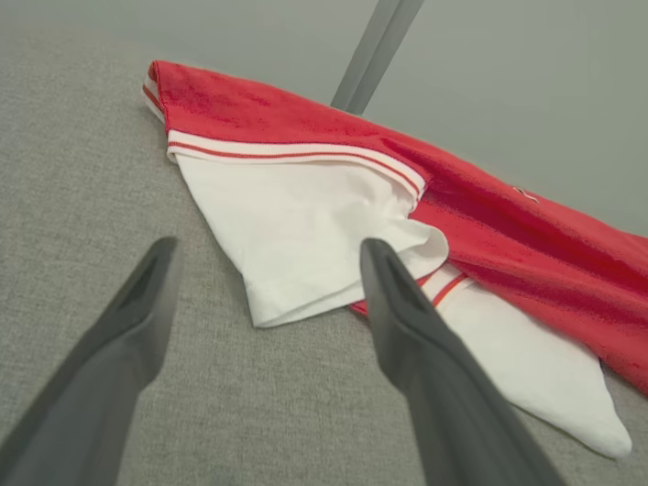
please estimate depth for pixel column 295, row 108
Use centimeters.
About 29.1 cm
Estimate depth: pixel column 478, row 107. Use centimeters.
About 83.6 cm
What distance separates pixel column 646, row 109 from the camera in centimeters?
About 88.2 cm
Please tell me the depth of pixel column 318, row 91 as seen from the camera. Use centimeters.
About 75.6 cm
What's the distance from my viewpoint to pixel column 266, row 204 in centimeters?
About 24.6 cm
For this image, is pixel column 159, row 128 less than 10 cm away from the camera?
No
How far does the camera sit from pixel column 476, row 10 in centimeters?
About 72.2 cm
